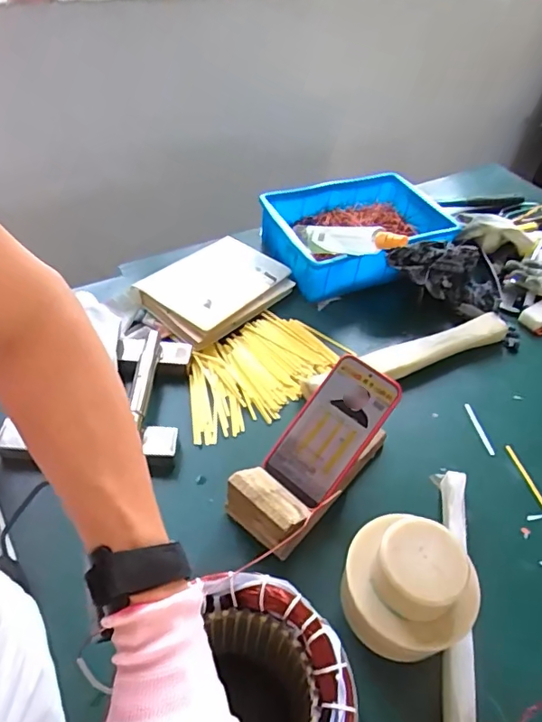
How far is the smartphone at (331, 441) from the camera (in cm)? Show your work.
Edges: (376, 370), (288, 490)
Physical size parallel to the image plane ≈ 16.2 cm
Size in the image = √((376 - 288)² + (490 - 370)²) = 149 px
Focal length ≈ 520 px
Depth = focal length × physical size / size in the image = 520 × 16.2 / 149 = 56.5 cm
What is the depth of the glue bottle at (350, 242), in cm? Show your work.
Edges: (297, 237), (408, 240)
Physical size parallel to the image plane ≈ 16.2 cm
Size in the image = √((408 - 297)² + (240 - 237)²) = 111 px
Depth = focal length × physical size / size in the image = 520 × 16.2 / 111 = 75.9 cm
